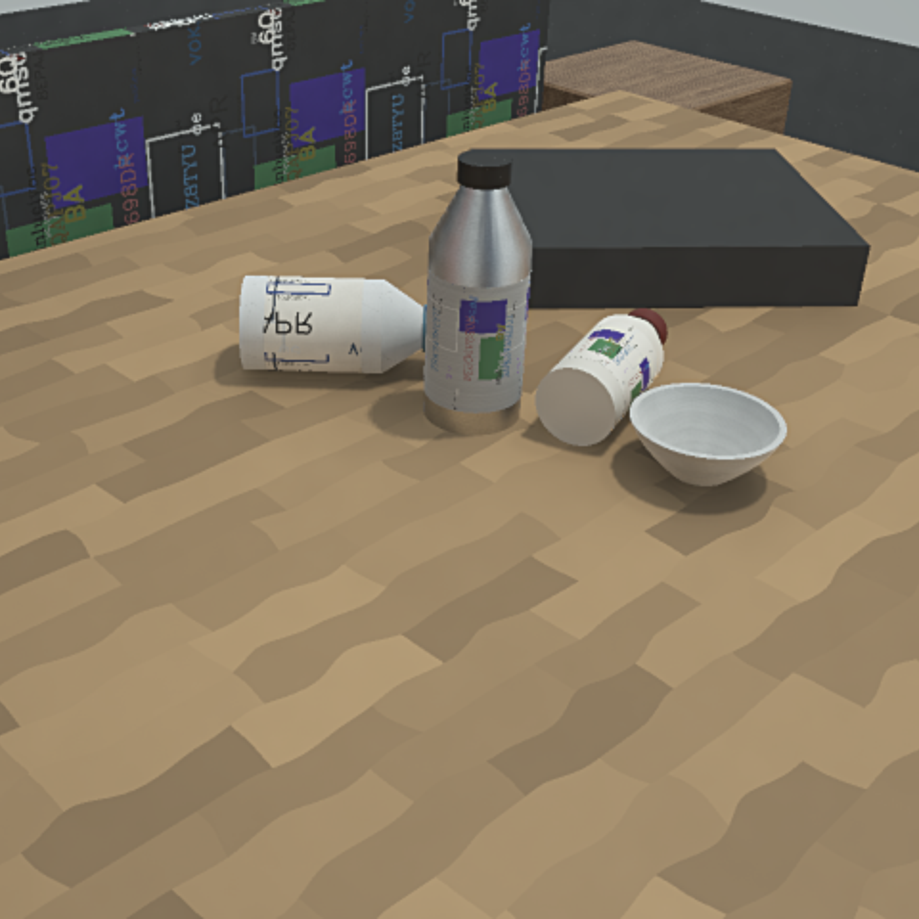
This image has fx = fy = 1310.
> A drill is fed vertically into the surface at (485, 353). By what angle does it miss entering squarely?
About 90 deg.
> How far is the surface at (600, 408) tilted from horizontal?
About 90 deg.
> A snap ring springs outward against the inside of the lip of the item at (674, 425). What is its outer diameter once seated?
About 3 inches.
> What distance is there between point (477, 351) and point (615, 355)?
About 3 inches.
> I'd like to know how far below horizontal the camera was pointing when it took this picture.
About 31 deg.
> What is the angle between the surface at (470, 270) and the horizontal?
About 90 deg.
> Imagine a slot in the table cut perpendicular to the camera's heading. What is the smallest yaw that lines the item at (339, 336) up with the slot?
About 0 deg.
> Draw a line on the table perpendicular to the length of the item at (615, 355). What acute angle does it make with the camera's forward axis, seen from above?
About 63 deg.
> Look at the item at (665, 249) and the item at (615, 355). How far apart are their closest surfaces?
About 3 inches.
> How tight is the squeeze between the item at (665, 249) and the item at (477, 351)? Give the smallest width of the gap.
About 5 inches.
